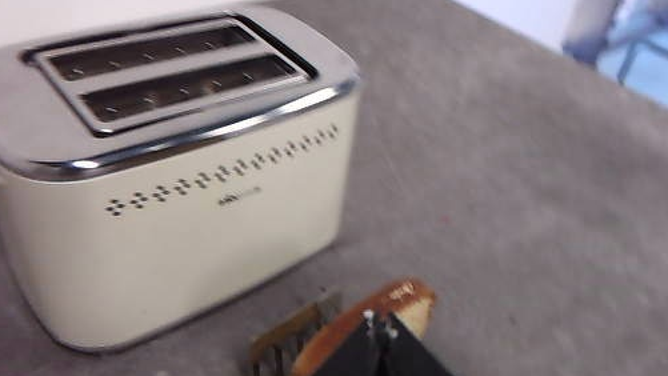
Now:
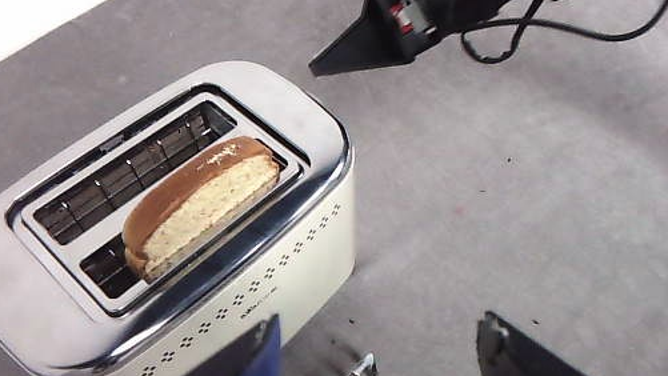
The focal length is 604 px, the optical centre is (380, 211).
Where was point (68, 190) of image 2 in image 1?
[85, 51]
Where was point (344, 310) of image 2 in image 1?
[317, 279]
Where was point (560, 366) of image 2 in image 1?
on the gripper
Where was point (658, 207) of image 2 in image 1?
[642, 249]
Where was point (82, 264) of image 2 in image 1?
[81, 95]
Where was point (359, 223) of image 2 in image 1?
[347, 213]
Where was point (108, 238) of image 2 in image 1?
[112, 85]
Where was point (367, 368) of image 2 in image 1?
hidden
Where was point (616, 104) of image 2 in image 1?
[607, 167]
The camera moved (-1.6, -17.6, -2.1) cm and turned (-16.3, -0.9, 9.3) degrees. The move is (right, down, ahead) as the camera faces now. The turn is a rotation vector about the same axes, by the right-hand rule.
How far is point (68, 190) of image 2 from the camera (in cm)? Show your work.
In image 1: (85, 51)
Lens distortion: small
Without the rotation = (85, 51) rotated by (16.3, 0.9, -9.3) degrees = (25, -93)
Shift in y = -93 − 190 = -283 px
Pixels from centre = -93 − 211 = -304 px
Depth = (focal length × move down − pixels from centre × move ahead) ÷ shift = (604 × (-17.6) − (-304) × (-2.1)) ÷ (-283) = (-10630.4 − 638.4) ÷ (-283) = -11268.8 ÷ (-283) = 39.8 cm
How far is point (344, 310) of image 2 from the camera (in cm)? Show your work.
In image 1: (317, 279)
Lens distortion: small
Without the rotation = (317, 279) rotated by (16.3, 0.9, -9.3) degrees = (324, 115)
Shift in y = 115 − 310 = -195 px
Pixels from centre = 115 − 211 = -96 px
Depth = (focal length × move down − pixels from centre × move ahead) ÷ shift = (604 × (-17.6) − (-96) × (-2.1)) ÷ (-195) = (-10630.4 − 201.6) ÷ (-195) = -10832 ÷ (-195) = 55.5 cm
